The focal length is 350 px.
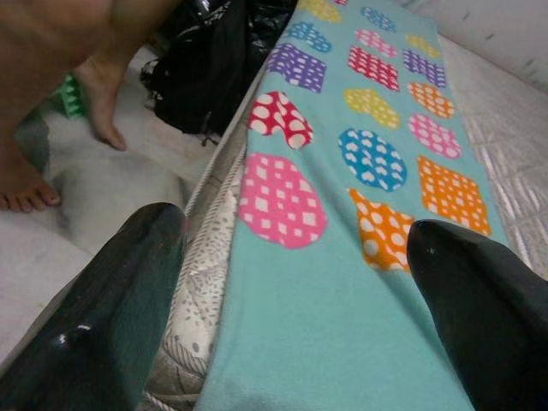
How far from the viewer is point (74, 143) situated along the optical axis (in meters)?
0.864

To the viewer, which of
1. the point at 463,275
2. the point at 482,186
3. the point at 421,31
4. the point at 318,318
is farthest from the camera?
the point at 421,31

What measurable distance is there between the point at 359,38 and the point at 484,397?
930 millimetres

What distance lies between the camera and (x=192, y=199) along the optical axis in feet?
1.475

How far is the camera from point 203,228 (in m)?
0.371

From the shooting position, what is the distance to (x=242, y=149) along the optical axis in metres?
0.456

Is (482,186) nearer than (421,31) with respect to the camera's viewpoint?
Yes

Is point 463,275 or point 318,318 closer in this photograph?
point 463,275

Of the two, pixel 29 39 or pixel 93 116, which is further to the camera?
pixel 93 116

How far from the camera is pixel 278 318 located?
32.5cm

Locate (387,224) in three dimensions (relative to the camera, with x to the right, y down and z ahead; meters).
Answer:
(0.152, 0.029, 0.474)

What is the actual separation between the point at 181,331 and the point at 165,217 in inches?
9.30

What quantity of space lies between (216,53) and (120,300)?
2.818 ft

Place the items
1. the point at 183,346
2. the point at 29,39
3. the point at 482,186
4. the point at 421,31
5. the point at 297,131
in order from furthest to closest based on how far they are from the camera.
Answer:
the point at 421,31 → the point at 482,186 → the point at 297,131 → the point at 29,39 → the point at 183,346

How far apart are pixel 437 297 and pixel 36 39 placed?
1.569ft

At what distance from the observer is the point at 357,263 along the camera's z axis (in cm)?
40.4

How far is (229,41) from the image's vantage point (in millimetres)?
819

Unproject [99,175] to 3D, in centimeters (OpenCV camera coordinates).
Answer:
(-43.8, -7.1, 83.9)

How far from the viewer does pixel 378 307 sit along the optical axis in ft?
1.235

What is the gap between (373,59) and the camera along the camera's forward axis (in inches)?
32.15

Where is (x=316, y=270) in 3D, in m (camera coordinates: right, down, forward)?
(0.042, 0.073, 0.377)

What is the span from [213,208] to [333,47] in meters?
0.556

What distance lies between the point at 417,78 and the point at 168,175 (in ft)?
2.241
